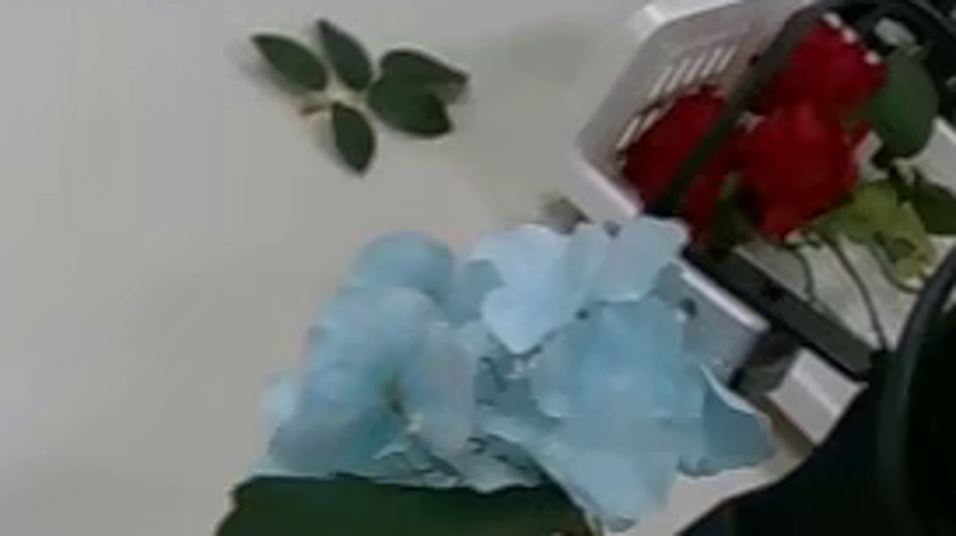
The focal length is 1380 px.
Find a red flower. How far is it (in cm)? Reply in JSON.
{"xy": [789, 169], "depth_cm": 79.6}
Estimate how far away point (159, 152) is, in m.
0.63
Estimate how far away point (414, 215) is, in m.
0.71
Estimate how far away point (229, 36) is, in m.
0.72
